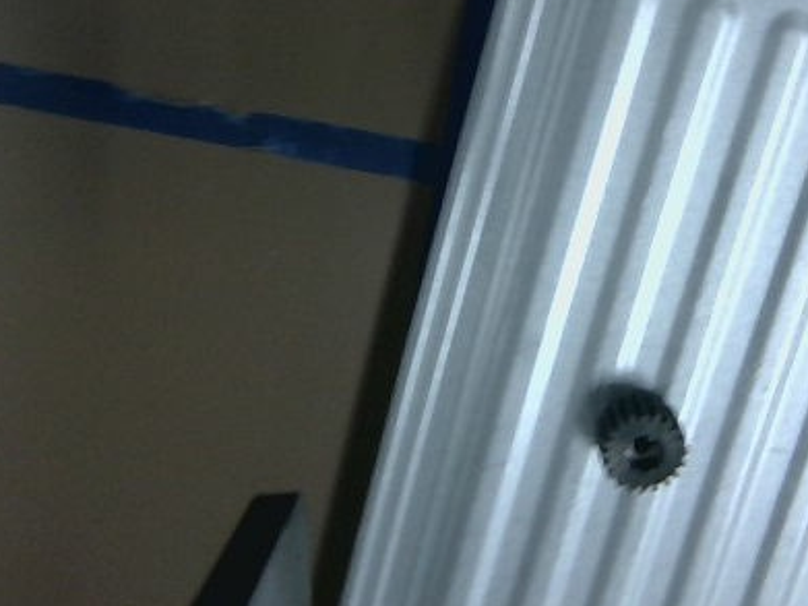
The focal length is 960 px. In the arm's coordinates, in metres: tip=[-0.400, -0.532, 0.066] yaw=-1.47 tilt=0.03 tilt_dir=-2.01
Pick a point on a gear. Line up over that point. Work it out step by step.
Gear: at (637, 433)
Spot straight below the gripper: (559, 353)
Offset right in the picture ≈ 0.017 m
Offset up in the picture ≈ -0.016 m
Picture right, in the arm's axes = (cos(yaw), sin(yaw)) = (cos(-1.47), sin(-1.47)) = (0.101, -0.995)
Picture up, in the arm's axes = (-sin(yaw), cos(yaw)) = (0.995, 0.101)
Move = offset right · picture right + offset up · picture up = 0.017 · (0.101, -0.995) + (-0.016) · (0.995, 0.101) = (-0.014, -0.019) m
Goal = tip + move = (-0.400, -0.532) + (-0.014, -0.019) = (-0.414, -0.551) m
Length of the move = √((-0.014)² + (-0.019)²) = 0.024 m
Lined up before moving (within 0.02 m)? 0.024 ≥ 0.02, so no
